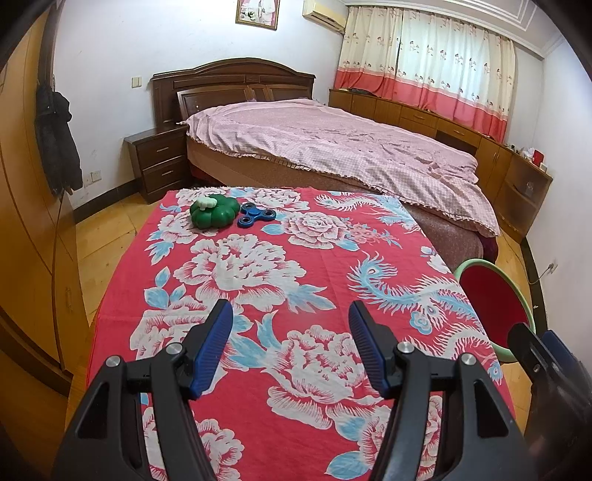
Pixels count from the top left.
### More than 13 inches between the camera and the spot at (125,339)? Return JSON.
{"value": false}

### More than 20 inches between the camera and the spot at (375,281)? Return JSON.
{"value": false}

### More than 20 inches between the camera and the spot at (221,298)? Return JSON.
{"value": false}

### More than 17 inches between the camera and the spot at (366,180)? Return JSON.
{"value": true}

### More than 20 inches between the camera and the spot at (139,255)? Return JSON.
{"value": false}

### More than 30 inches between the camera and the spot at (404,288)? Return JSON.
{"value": false}

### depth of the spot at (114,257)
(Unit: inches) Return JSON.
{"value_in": 40.5}

